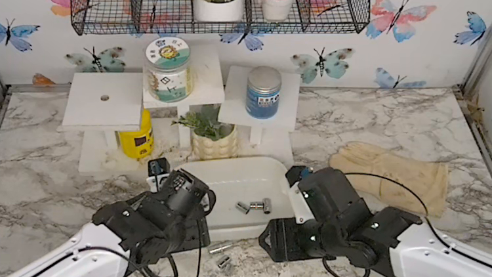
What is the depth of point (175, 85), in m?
0.867
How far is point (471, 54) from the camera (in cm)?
118.5
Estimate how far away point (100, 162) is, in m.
1.080
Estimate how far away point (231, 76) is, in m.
1.044
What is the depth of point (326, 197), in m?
0.673
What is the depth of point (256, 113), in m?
0.967
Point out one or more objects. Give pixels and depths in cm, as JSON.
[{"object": "small potted green plant", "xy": [209, 140], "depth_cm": 100.8}, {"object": "white tiered display stand", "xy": [100, 106], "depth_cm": 99.1}, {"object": "green lidded white jar", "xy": [168, 58], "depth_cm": 84.1}, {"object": "blue can", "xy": [262, 87], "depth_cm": 90.6}]
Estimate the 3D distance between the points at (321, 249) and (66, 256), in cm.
37.4
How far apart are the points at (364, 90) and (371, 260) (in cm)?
70.5
